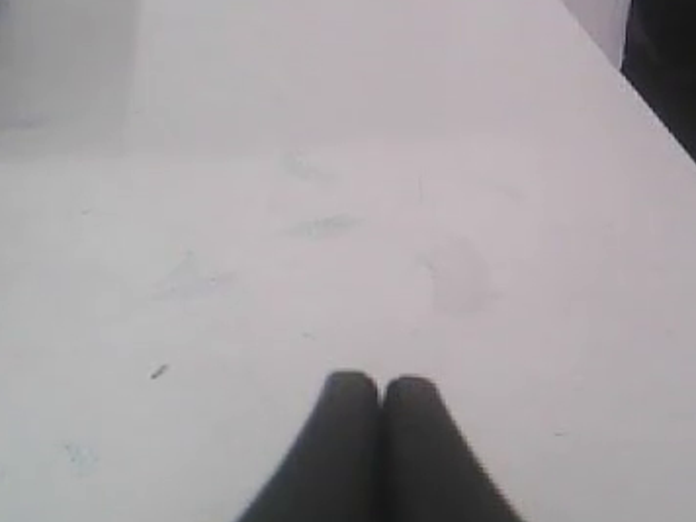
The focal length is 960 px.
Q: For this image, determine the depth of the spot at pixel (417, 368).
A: 14.2 inches.
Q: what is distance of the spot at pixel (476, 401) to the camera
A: 13.7 inches.
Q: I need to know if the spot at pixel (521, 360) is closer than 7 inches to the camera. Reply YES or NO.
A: NO.
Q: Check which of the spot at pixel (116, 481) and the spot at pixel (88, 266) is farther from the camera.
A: The spot at pixel (88, 266).
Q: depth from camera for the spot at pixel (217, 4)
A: 24.1 inches.
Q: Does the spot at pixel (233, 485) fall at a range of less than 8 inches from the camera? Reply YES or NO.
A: NO.
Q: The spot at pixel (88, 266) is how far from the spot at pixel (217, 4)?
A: 10.6 inches.
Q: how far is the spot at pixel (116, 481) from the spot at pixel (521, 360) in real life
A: 5.9 inches.
